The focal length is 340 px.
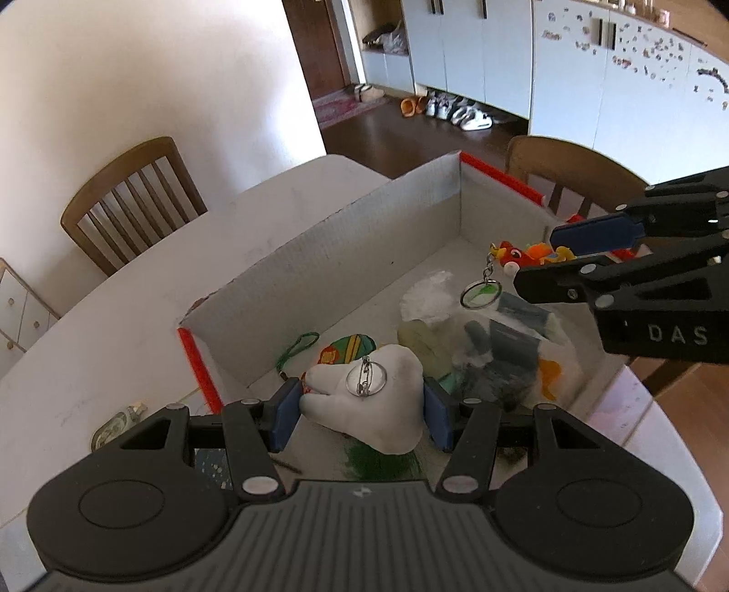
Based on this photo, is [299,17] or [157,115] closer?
[157,115]

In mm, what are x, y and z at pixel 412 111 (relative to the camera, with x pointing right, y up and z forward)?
(348, 1362, 2112)

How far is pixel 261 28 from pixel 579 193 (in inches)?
41.29

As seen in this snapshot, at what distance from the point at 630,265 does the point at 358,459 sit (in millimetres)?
215

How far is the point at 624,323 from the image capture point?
0.278ft

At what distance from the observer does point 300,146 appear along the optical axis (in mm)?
1199

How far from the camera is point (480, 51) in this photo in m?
1.47

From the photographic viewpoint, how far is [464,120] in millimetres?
1868

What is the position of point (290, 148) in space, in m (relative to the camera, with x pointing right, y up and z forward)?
(-0.272, 0.594, 1.178)

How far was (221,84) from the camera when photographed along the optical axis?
86.4 cm

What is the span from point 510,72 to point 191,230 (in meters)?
1.85

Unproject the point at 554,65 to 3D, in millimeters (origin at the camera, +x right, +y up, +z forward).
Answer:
(947, 1188, 1175)

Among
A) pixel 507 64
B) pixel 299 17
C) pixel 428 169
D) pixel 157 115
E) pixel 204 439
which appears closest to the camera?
pixel 204 439

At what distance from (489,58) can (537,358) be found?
199.0 cm

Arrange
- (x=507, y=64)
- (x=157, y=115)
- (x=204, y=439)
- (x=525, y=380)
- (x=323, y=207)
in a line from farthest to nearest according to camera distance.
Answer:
(x=507, y=64)
(x=157, y=115)
(x=323, y=207)
(x=525, y=380)
(x=204, y=439)

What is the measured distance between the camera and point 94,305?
16.43 inches

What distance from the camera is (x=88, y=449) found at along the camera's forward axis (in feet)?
0.92

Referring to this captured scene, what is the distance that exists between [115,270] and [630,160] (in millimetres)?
2229

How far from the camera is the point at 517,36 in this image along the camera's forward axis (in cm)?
121.2

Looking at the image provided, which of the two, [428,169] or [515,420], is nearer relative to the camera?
[515,420]

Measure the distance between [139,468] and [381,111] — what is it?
265.9cm

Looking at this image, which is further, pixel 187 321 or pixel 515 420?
pixel 187 321

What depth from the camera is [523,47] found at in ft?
4.06
